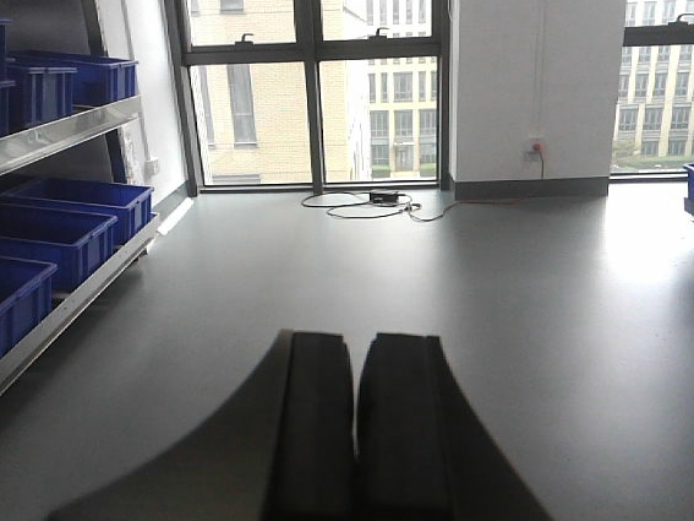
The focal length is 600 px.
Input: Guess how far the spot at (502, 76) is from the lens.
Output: 328.8 centimetres
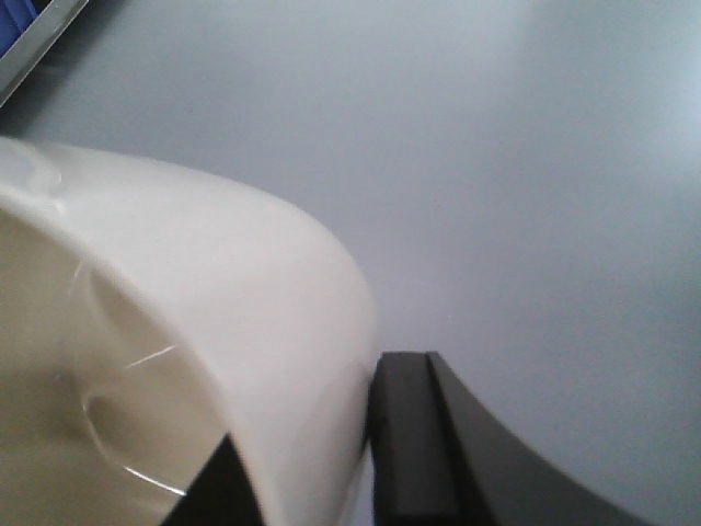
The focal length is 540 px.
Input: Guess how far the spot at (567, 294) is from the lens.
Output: 113.4 centimetres
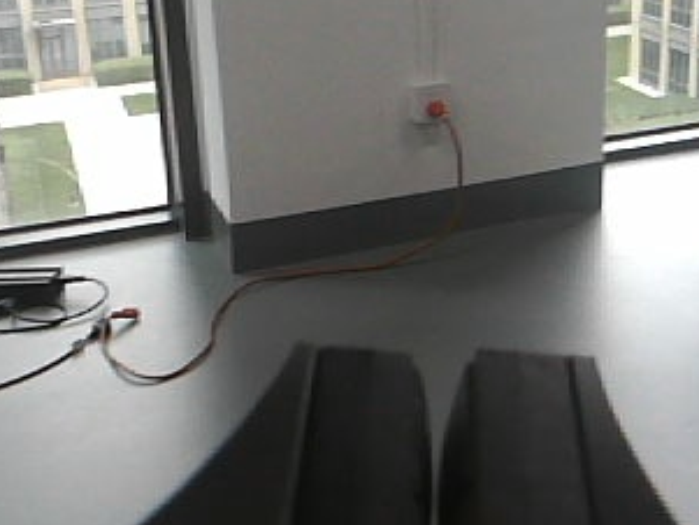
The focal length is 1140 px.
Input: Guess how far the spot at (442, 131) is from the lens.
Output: 250.1 centimetres
